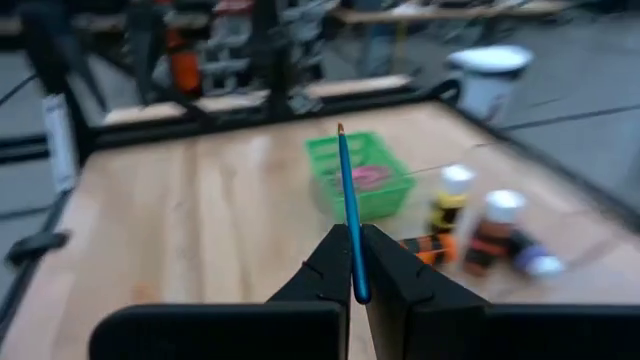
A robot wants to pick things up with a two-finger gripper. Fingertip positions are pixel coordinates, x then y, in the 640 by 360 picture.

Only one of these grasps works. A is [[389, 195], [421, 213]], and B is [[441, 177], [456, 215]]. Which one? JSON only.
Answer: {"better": "B", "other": "misses"}

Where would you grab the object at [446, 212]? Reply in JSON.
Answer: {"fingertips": [[427, 192], [467, 208]]}

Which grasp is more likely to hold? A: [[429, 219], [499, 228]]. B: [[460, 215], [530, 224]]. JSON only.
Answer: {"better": "B", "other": "finger_hits_object"}

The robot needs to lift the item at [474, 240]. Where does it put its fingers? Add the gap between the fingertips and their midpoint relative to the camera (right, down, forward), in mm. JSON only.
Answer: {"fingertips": [[471, 201], [517, 245]], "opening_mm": 67, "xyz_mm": [175, 42, 329]}

